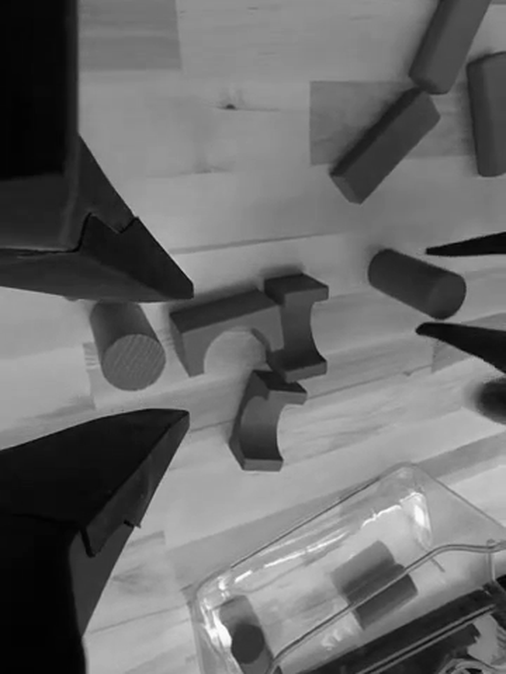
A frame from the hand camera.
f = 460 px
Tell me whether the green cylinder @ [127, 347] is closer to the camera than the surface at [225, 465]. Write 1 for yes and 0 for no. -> 1
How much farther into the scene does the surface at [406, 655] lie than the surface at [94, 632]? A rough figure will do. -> With the surface at [94, 632] set to zero depth, the surface at [406, 655] sits at 0.15 m.
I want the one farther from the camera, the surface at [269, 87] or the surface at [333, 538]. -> Between the surface at [333, 538] and the surface at [269, 87], the one that lies farther from the camera is the surface at [333, 538].
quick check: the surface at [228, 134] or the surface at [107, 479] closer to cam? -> Checking the surface at [228, 134] against the surface at [107, 479], the one with less depth is the surface at [107, 479].
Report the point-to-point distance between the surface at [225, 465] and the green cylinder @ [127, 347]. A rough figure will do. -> The surface at [225, 465] and the green cylinder @ [127, 347] sit about 0.16 m from each other.
